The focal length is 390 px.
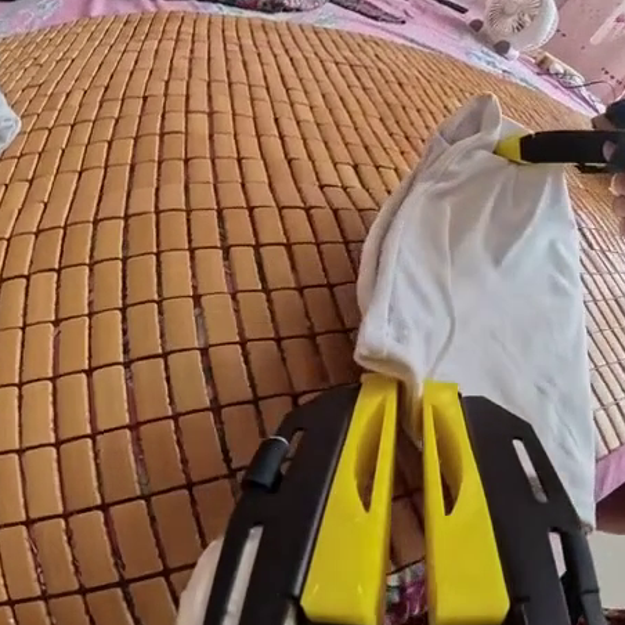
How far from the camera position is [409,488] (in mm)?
204

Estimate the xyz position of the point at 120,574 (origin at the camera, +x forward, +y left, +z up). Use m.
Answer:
(0.161, 0.106, -0.123)

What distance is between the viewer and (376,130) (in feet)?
1.47

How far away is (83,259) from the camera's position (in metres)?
0.26

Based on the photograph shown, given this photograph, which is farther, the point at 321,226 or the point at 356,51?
the point at 356,51

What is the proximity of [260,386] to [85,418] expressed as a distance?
0.10 metres

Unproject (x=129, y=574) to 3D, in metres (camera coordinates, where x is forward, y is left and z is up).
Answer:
(0.161, 0.101, -0.123)

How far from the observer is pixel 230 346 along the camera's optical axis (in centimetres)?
24.4

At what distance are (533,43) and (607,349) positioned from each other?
109.4 cm

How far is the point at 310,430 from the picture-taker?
0.319 ft

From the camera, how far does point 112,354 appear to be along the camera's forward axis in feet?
0.75

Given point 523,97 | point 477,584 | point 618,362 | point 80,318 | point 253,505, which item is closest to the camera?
point 477,584

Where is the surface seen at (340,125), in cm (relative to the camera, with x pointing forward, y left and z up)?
(43.5, -2.3, 21.8)

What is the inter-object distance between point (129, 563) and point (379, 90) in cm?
59.7

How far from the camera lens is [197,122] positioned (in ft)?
1.24

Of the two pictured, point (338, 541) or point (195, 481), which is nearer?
point (338, 541)

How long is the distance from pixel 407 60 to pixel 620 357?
635mm

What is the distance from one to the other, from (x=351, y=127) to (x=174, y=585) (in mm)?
455

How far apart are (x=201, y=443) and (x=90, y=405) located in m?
0.07

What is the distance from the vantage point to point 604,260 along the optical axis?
414 mm

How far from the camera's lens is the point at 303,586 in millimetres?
60

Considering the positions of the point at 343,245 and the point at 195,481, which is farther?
the point at 343,245

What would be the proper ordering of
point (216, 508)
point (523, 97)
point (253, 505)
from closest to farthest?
point (253, 505)
point (216, 508)
point (523, 97)
